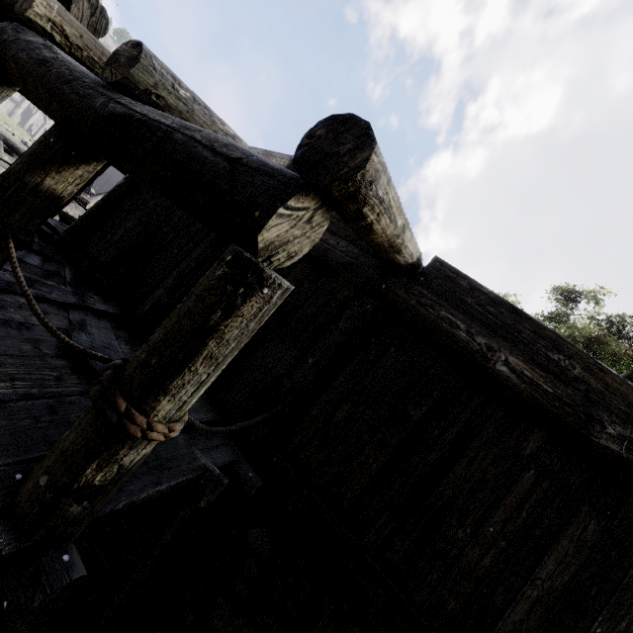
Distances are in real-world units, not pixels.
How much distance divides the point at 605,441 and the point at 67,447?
13.1ft

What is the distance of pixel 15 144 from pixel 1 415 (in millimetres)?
17273

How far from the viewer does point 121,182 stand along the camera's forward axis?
5441 mm

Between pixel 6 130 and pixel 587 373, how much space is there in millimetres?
26584

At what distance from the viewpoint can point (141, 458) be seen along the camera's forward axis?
1767mm

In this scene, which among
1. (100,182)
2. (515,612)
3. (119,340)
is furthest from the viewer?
(100,182)

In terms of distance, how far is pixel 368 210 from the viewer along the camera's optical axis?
195cm

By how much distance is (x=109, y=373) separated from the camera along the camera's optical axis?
1622 millimetres

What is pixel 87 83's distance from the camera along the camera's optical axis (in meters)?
2.56

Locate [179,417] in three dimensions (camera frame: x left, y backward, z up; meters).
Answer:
(0.79, -1.81, -0.58)

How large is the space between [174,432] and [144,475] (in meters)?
0.94

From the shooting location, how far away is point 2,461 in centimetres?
178

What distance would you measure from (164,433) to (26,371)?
1.65 m

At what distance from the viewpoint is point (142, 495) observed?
2.20 m

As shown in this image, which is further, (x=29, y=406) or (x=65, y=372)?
(x=65, y=372)

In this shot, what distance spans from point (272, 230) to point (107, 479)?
1.55 metres

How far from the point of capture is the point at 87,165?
2.69 meters

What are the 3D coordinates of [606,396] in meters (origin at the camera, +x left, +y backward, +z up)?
(-2.70, -2.95, -0.74)

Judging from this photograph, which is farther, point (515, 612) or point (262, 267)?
point (515, 612)

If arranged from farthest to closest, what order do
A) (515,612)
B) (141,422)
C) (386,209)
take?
(515,612) → (386,209) → (141,422)

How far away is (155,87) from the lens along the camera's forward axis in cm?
269

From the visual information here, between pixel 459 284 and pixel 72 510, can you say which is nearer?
pixel 72 510

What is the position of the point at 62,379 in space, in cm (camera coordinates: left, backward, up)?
(210, -262, -52)
